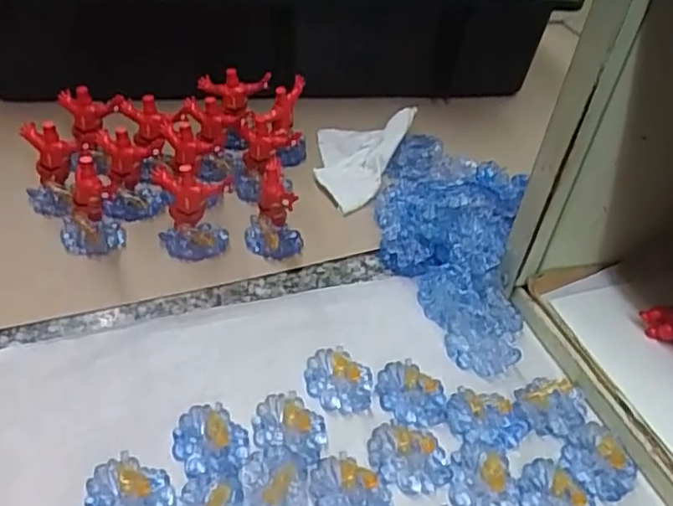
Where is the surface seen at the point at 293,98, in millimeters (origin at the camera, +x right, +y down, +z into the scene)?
(-29, -104, 438)

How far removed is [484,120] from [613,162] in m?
0.203

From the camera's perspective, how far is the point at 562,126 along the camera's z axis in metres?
0.301

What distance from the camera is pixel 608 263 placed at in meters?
0.364

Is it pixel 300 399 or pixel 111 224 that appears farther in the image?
pixel 111 224

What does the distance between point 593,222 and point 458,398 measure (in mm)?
117

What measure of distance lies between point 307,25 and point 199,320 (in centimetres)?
21.9

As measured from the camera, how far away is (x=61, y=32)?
1.511ft

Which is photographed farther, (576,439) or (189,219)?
(189,219)

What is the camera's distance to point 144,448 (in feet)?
0.934

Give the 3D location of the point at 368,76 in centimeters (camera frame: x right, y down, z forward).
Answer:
(2.4, -13.0, 48.1)

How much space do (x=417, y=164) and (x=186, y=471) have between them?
254 mm

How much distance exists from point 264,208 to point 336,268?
0.053 m

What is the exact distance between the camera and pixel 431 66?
479 millimetres

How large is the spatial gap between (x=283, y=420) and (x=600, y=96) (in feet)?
0.659

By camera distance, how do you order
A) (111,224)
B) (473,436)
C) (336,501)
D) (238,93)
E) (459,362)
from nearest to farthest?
(336,501) < (473,436) < (459,362) < (111,224) < (238,93)

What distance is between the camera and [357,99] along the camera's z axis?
49.8cm

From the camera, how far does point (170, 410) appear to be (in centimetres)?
29.9

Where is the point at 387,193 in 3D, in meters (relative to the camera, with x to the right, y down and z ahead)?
(0.032, -0.037, 0.407)

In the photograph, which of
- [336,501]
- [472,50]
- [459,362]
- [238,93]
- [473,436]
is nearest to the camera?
[336,501]

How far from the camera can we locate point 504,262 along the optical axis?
365 mm

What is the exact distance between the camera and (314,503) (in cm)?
27.3

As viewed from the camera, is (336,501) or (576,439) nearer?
(336,501)
